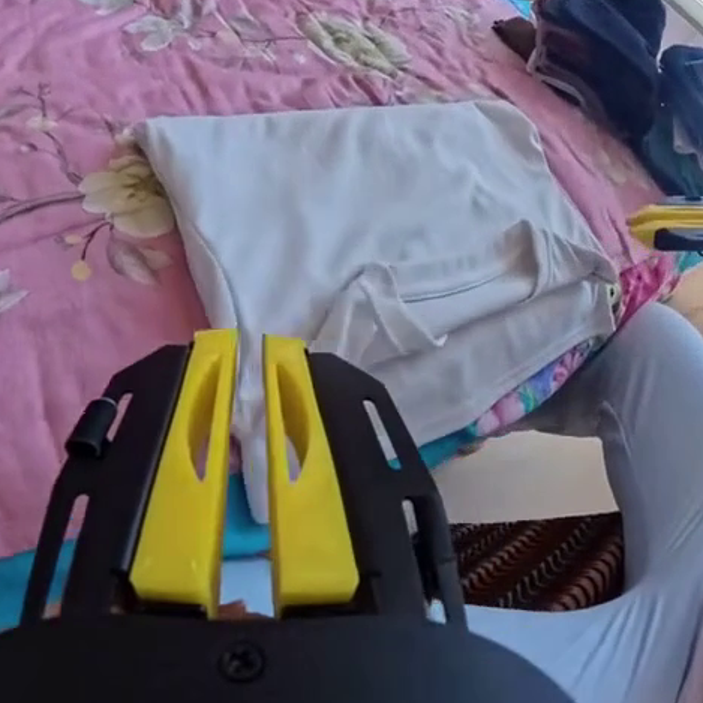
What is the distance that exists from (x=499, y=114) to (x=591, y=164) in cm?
17.8

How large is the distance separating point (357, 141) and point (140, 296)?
9.56 inches

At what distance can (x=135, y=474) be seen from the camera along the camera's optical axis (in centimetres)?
7.1

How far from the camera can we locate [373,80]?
17.07 inches

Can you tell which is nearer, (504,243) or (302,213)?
(302,213)

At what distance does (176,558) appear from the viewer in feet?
0.200

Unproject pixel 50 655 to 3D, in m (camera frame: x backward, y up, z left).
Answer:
(-0.039, -0.043, 0.038)

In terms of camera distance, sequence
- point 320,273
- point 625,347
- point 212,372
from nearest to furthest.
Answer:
point 212,372 < point 320,273 < point 625,347

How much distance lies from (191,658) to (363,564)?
0.105 feet

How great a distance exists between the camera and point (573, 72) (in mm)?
606

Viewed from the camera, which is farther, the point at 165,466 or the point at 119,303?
the point at 119,303

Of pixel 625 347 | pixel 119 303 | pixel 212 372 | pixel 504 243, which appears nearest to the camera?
pixel 212 372

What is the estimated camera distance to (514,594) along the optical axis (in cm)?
39.8

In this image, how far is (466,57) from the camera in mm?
559

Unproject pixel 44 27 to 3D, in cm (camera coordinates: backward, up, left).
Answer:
(-29.3, 36.4, 32.1)

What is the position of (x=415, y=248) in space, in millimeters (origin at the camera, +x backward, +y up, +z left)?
(-337, 83, -54)

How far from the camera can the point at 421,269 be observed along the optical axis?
333 millimetres

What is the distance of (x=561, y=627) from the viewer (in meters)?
0.248

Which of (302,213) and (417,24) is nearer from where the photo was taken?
(302,213)

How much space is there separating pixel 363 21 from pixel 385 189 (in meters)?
0.370

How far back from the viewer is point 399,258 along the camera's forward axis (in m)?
0.327

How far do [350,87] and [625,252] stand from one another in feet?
1.333

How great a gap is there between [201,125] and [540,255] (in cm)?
34.3
